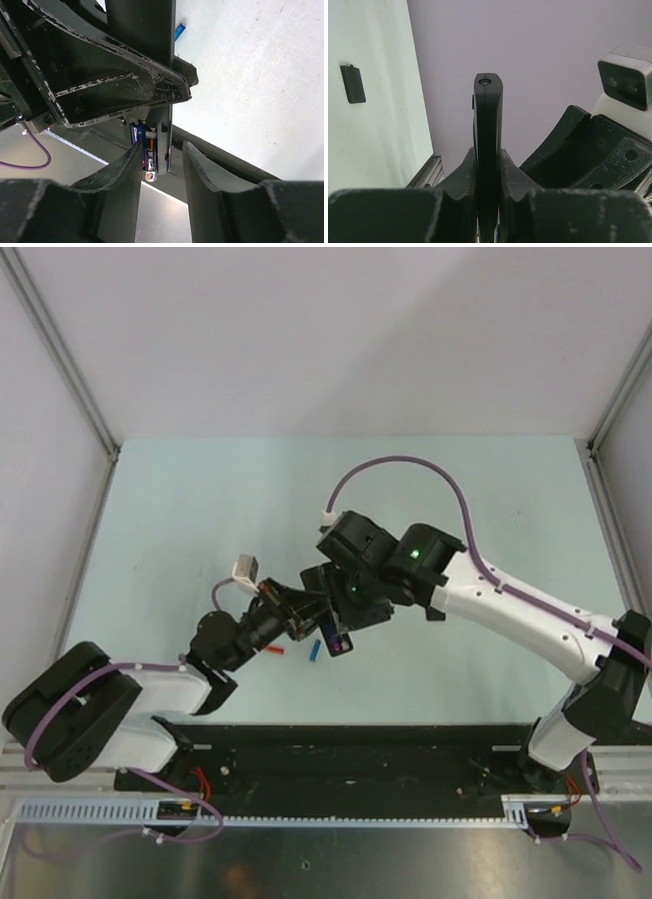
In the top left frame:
How far ahead of the fingertips is the remote control @ (146, 31), measured along the gripper's pointing direction in metres? No need to be exact.

~0.03 m

Does the ray from the fingers go within 0.05 m of the remote control @ (146, 31)?

no

State the lateral offset of the battery @ (150, 152) with respect to the gripper tips. (Unit: metres) No need to be exact.

left by 0.01 m

How far back from the lens is the battery @ (150, 152) in metres? No need to be exact.

~0.15 m

